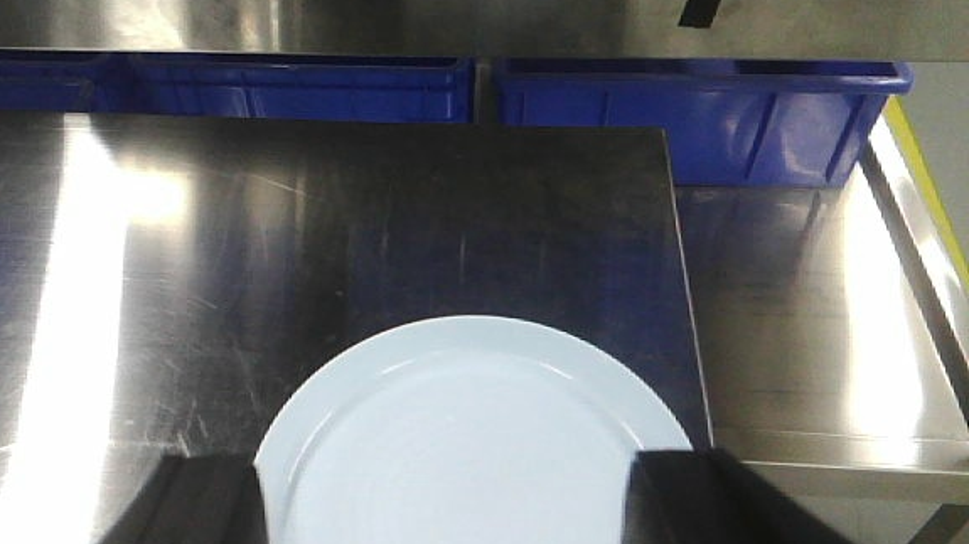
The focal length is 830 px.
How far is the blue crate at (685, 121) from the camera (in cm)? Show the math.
True size ≈ 45.3 cm
Opposite edges: (502, 120), (871, 124)
Size in the image = √((871 - 502)² + (124 - 120)²) = 369 px
Distance from the camera = focal length × true size / size in the image = 830 × 45.3 / 369 = 101.9 cm
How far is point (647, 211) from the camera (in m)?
0.468
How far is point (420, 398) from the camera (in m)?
0.382
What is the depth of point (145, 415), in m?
0.385
